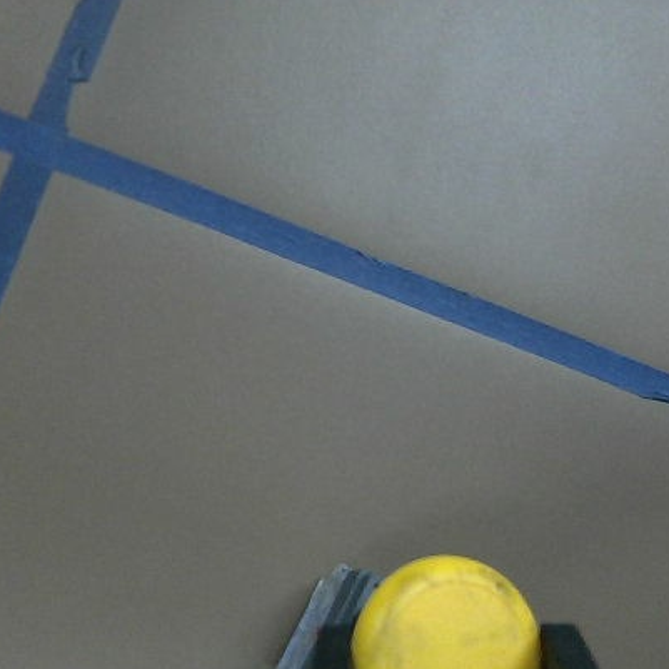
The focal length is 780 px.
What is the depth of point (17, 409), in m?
0.192
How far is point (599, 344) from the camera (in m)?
0.236
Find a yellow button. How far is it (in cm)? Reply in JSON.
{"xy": [446, 648], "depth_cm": 14.7}
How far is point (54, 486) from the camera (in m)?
0.193
